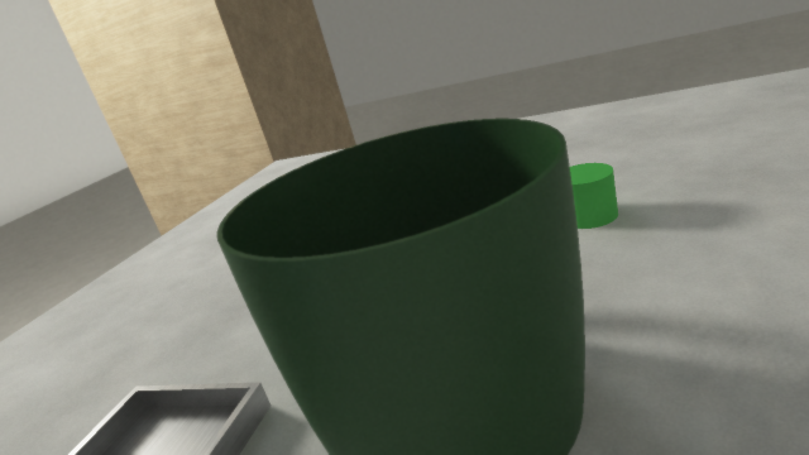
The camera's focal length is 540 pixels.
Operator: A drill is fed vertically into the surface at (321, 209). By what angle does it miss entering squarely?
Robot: about 89 deg
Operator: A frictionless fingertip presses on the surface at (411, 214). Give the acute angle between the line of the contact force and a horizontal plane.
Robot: about 2 deg
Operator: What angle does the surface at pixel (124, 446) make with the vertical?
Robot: about 90 deg
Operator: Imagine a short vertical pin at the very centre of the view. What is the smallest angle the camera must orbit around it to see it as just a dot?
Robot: about 68 deg
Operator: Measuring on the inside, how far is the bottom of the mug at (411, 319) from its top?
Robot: about 2.9 inches
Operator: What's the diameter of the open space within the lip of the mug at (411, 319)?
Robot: about 3.4 inches
